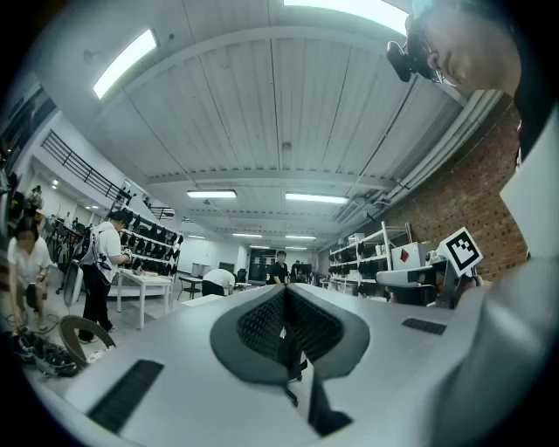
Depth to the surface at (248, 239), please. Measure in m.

Approximately 5.209 m

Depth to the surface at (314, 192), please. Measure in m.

Approximately 2.871 m

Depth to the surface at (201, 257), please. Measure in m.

Approximately 4.849 m

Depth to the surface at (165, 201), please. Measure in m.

Approximately 3.132 m

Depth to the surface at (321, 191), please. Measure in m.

Approximately 2.809 m

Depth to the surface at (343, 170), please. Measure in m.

Approximately 2.157 m

